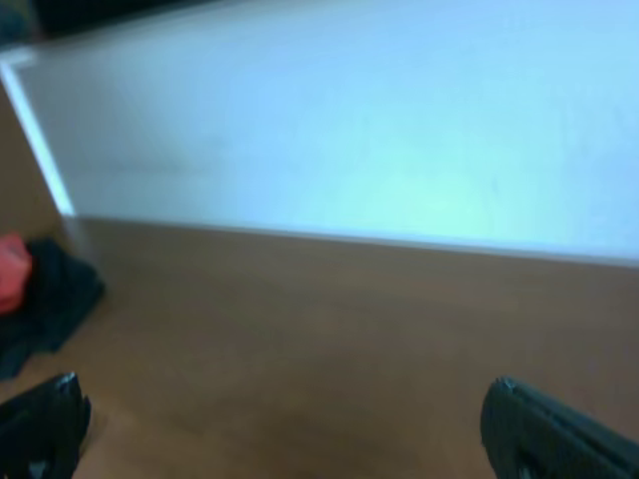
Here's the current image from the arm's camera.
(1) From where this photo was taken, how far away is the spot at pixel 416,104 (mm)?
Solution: 602 mm
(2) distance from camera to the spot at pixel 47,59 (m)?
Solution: 0.830 m
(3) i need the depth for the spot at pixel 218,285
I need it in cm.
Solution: 64.5 cm
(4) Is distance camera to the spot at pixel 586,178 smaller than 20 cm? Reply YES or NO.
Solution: NO
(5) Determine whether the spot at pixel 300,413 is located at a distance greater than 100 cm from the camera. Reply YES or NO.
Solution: NO
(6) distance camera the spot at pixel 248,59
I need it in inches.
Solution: 26.1 in
